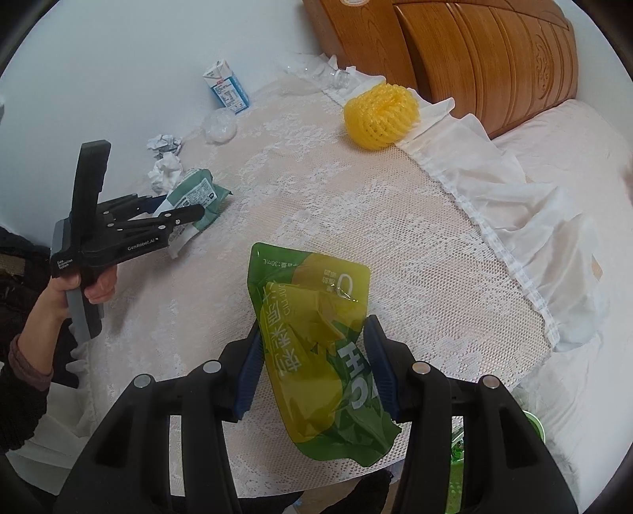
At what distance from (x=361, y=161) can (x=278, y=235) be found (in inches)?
4.33

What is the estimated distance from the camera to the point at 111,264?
0.149 metres

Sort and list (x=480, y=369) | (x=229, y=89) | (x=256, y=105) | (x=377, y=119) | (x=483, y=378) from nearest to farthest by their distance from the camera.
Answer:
(x=483, y=378) < (x=480, y=369) < (x=377, y=119) < (x=229, y=89) < (x=256, y=105)

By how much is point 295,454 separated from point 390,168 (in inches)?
9.99

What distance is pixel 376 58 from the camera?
0.314 metres

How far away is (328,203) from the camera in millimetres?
217

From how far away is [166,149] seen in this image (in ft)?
1.211

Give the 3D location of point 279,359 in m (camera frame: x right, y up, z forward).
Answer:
(-0.014, -0.039, 0.091)

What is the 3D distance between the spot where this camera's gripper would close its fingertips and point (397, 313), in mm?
62

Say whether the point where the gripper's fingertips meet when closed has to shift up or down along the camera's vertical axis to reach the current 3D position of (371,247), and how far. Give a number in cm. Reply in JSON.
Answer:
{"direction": "up", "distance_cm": 4.7}

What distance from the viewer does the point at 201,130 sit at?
15.52 inches

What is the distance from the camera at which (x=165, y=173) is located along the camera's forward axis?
299 mm

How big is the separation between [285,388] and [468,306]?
0.426ft

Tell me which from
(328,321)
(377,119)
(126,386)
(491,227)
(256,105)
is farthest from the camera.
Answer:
(256,105)

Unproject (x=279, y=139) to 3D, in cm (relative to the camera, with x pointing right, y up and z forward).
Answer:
(-4.7, 15.8, 29.0)

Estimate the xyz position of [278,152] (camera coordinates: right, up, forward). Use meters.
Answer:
(-0.046, 0.133, 0.278)

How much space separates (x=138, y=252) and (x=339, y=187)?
0.625 ft

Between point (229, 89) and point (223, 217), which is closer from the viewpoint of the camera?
point (223, 217)

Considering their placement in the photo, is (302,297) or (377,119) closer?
(302,297)

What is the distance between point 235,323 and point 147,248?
4.02 inches

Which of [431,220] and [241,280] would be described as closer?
[431,220]

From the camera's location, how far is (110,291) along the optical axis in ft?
0.616

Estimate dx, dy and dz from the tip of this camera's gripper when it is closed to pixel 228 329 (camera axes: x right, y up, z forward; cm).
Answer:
(-7.6, -2.3, 6.8)

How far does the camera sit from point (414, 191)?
193 mm

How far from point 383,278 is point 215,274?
15.9cm

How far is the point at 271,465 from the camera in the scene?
135mm

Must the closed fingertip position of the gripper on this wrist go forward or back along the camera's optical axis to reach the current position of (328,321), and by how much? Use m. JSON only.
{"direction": "back", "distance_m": 0.030}
